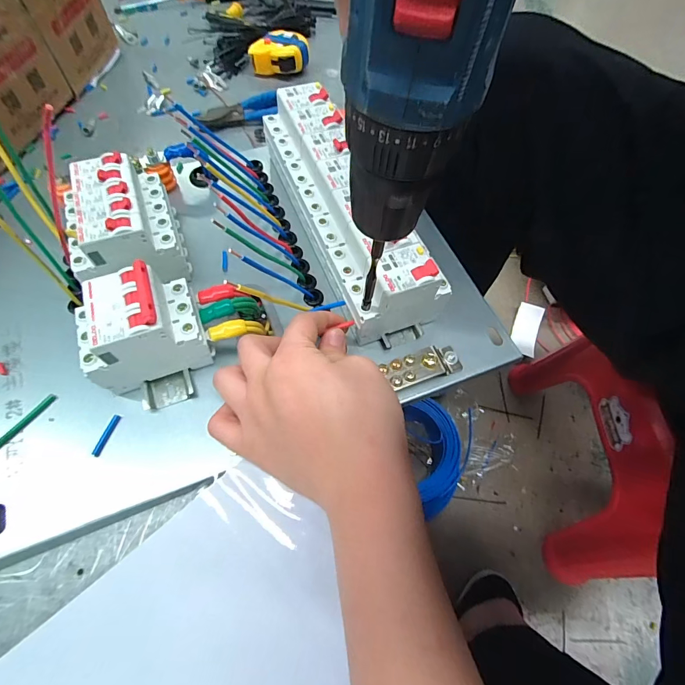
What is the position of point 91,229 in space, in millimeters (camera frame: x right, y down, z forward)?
(-180, -81, 276)

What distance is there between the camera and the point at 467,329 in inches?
13.05

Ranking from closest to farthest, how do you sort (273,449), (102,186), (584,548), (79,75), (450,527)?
(273,449)
(102,186)
(79,75)
(584,548)
(450,527)

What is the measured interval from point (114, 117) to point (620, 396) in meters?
0.743

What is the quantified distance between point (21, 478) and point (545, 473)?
2.517ft

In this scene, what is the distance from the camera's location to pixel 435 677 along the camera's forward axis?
14.0cm

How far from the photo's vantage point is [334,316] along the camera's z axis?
29.3cm

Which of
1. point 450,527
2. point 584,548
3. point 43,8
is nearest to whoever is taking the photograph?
point 43,8

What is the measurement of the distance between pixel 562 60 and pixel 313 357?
30.2 centimetres

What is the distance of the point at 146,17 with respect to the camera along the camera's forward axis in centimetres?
60.2

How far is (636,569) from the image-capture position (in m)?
0.529

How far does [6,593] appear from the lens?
241 millimetres

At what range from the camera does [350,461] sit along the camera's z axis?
7.62 inches

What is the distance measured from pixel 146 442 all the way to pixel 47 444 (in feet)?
0.224

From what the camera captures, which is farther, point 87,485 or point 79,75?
point 79,75

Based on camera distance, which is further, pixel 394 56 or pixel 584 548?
pixel 584 548

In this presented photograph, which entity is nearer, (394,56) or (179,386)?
(394,56)

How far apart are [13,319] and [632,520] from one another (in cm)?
71.3

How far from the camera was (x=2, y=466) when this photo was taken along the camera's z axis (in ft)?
0.869

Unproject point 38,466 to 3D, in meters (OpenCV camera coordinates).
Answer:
(-0.211, 0.086, 0.268)

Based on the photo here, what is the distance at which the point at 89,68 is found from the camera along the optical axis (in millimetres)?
502

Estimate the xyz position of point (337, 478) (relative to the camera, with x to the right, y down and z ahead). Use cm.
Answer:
(-0.2, 6.8, 19.4)

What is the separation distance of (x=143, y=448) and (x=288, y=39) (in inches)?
21.48
